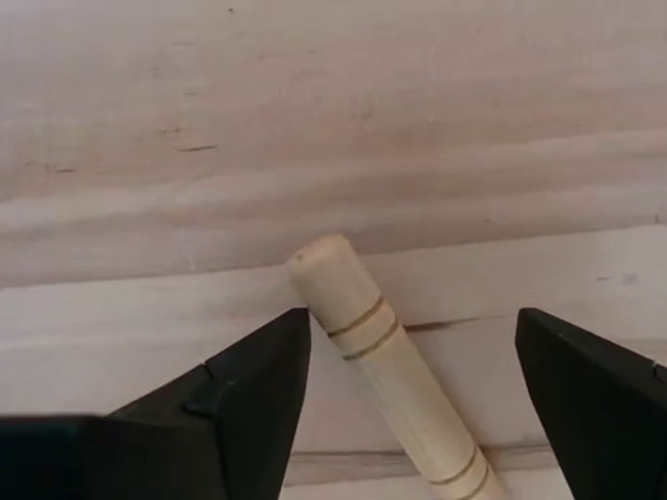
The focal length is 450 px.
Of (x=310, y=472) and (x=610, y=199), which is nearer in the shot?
(x=610, y=199)

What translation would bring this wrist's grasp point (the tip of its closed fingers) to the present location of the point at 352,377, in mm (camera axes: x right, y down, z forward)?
(-15, 14, 14)

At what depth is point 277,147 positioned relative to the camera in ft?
0.369

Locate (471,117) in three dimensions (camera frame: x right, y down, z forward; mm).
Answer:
(33, -32, 106)

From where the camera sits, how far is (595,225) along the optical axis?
4.23 inches

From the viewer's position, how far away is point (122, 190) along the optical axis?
11.8cm

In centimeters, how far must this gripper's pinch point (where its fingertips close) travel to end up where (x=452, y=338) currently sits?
1.4

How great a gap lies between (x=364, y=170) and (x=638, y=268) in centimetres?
7.5

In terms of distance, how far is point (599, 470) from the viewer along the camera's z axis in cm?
7.0

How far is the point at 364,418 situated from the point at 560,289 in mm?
63

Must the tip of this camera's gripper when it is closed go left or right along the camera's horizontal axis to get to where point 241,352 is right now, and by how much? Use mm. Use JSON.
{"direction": "left", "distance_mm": 37}

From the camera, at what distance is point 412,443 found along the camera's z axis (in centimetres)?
11.3

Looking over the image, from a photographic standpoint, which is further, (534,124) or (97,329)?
(97,329)

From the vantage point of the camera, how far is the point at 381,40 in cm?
10.5

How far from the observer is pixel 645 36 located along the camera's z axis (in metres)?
0.099

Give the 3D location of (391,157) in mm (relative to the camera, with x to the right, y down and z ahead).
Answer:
(14, -23, 110)

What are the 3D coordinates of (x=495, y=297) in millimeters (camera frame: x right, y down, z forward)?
(42, 12, 113)

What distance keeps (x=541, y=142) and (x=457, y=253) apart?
3.4 centimetres

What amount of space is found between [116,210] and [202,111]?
3.4 centimetres

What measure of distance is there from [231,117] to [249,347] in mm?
58

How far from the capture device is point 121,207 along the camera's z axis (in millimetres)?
119

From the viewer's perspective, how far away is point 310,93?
109 mm

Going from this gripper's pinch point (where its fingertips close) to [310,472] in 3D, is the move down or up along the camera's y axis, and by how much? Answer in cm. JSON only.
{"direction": "down", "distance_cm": 4.3}

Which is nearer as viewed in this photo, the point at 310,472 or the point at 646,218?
the point at 646,218

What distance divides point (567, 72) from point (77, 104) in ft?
0.390
